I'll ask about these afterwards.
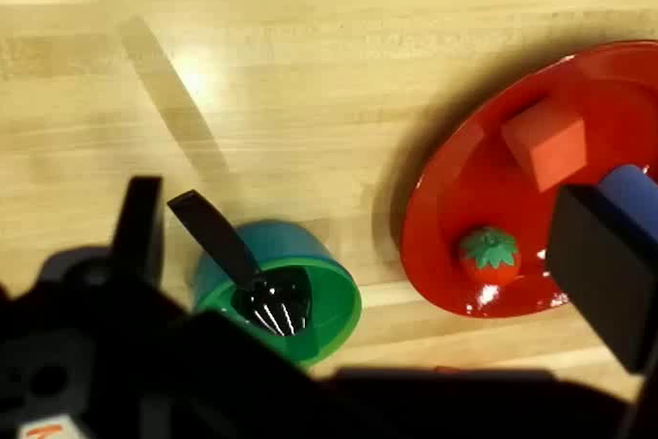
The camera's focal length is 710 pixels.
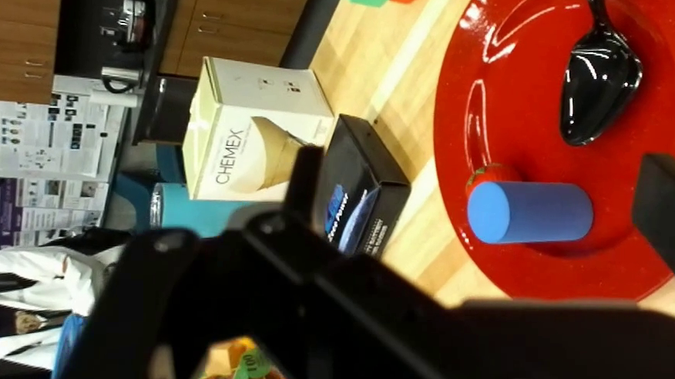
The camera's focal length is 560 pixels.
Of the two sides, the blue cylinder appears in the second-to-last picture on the right.
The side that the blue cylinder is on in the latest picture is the right.
